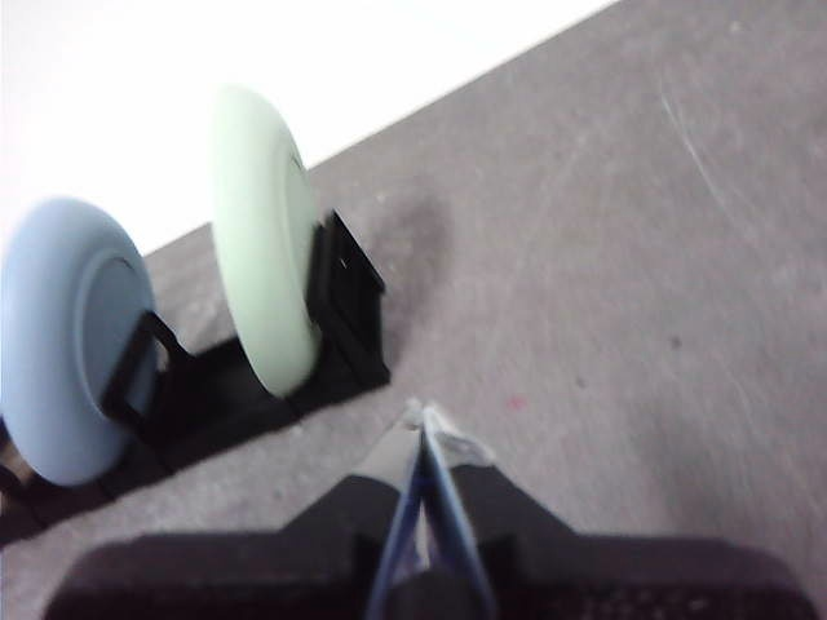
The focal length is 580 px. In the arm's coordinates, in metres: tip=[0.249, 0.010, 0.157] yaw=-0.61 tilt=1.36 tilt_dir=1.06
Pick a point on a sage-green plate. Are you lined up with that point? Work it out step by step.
Sage-green plate: at (262, 240)
Going straight down, the gripper lands: below the image
Gap right in the image ≈ -0.099 m
Gap up in the image ≈ 0.180 m
Image right, in the arm's axes = (cos(yaw), sin(yaw)) = (cos(-0.61), sin(-0.61)) = (0.820, -0.573)
Image up, in the arm's axes = (-sin(yaw), cos(yaw)) = (0.573, 0.820)
Move = gap right × image right + gap up × image up = -0.099 × (0.820, -0.573) + 0.180 × (0.573, 0.820) = (0.022, 0.204) m
Goal = tip + move = (0.249, 0.010) + (0.022, 0.204) = (0.271, 0.214) m
Length of the move = √(0.022² + 0.204²) = 0.205 m
Lined up (within 0.02 m)? 0.205 ≥ 0.02, so no
